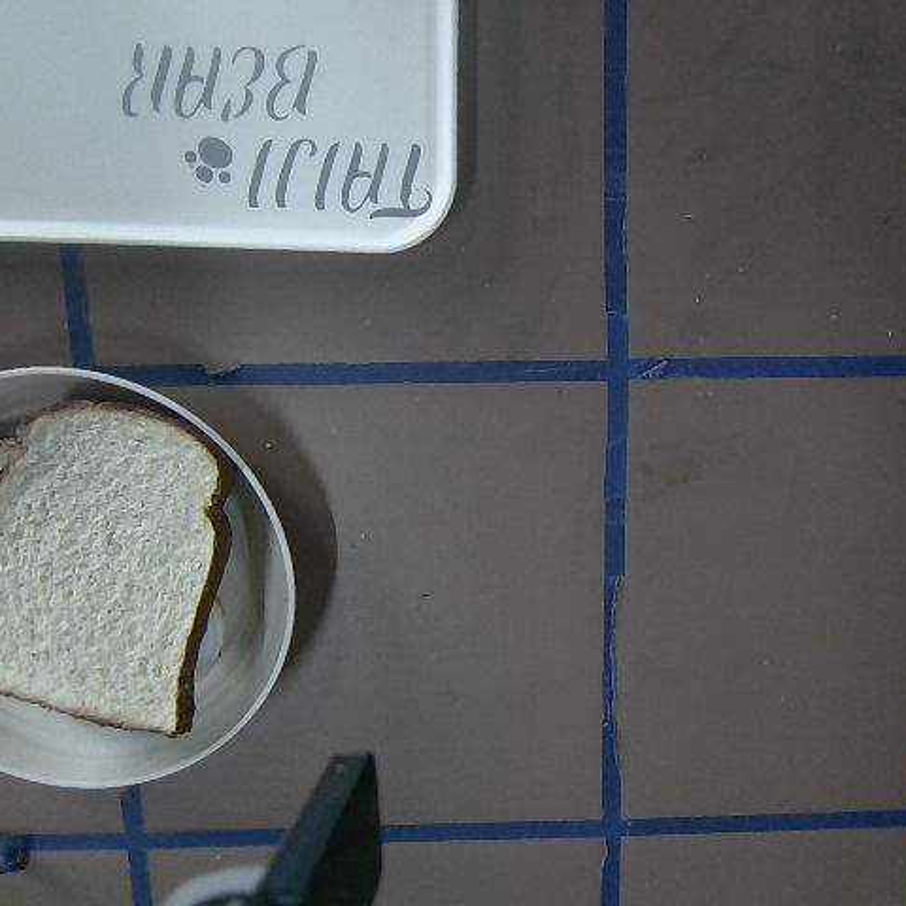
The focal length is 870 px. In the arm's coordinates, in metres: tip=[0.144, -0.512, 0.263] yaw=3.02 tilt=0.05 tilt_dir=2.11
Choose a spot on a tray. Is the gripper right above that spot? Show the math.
Tray: pixel (236, 123)
Spot straight below the gripper: (584, 502)
Error right in the image ~ -0.151 m
Error up in the image ~ 0.174 m
Image right, in the arm's axes = (cos(yaw), sin(yaw)) = (cos(3.02), sin(3.02)) = (-0.993, 0.121)
Image up, in the arm's axes = (-sin(yaw), cos(yaw)) = (-0.121, -0.993)
Move = error right * image right + error up * image up = -0.151 * (-0.993, 0.121) + 0.174 * (-0.121, -0.993) = (0.129, -0.191) m
New position = tip + move = (0.144, -0.512) + (0.129, -0.191) = (0.273, -0.703) m
Length of the move = sqrt(0.129**2 + (-0.191)**2) = 0.230 m
Lined up (within 0.02 m)? 0.230 >= 0.02, so no
